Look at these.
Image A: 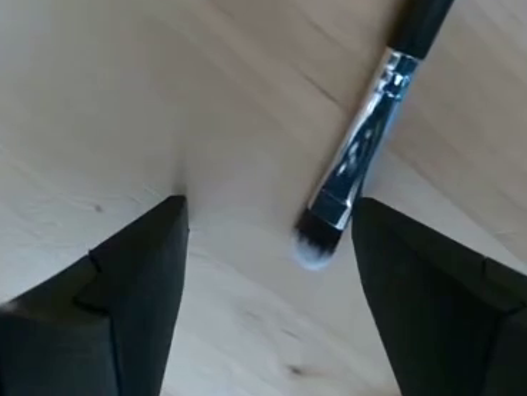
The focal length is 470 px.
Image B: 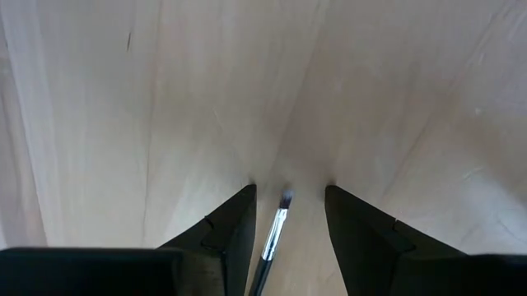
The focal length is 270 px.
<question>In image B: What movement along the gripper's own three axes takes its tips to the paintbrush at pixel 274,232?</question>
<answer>Along the gripper's own axes, the paintbrush at pixel 274,232 is offset from the fingertips by 0.6 centimetres to the left, 1.8 centimetres down and 0.1 centimetres forward.</answer>
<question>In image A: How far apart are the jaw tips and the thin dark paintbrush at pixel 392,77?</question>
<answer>The gap from the gripper tips to the thin dark paintbrush at pixel 392,77 is around 4.1 centimetres.</answer>
